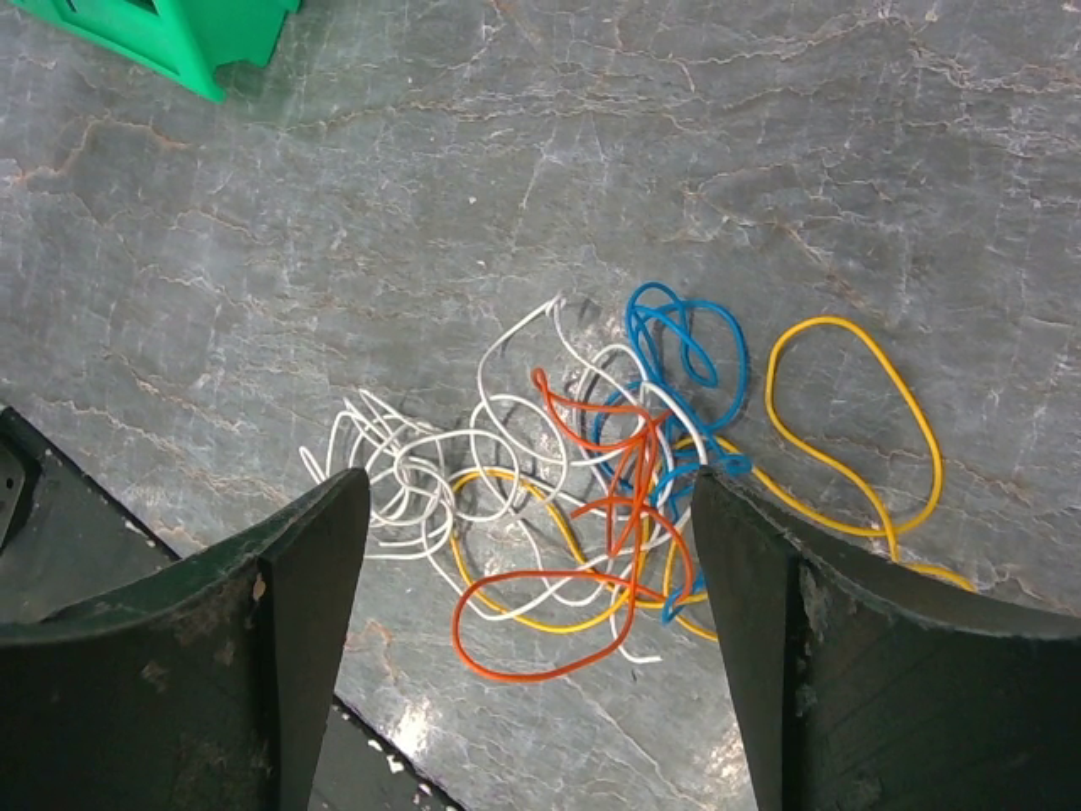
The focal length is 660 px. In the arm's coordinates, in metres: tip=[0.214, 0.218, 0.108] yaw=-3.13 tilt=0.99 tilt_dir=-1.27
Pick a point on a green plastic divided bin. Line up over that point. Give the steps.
Green plastic divided bin: pixel (181, 38)
Where the gripper would land: (629, 470)
Error right in the image ≈ -0.171 m
Error up in the image ≈ 0.175 m
Image right, in the arm's axes = (cos(yaw), sin(yaw)) = (cos(-3.13), sin(-3.13)) = (-1.000, -0.012)
Image up, in the arm's axes = (-sin(yaw), cos(yaw)) = (0.012, -1.000)
Move = error right * image right + error up * image up = -0.171 * (-1.000, -0.012) + 0.175 * (0.012, -1.000) = (0.173, -0.173) m
New position = tip + move = (0.214, 0.218) + (0.173, -0.173) = (0.387, 0.045) m
Length of the move = sqrt(0.173^2 + (-0.173)^2) = 0.245 m
Lined up before the move (within 0.02 m)? 0.245 >= 0.02, so no
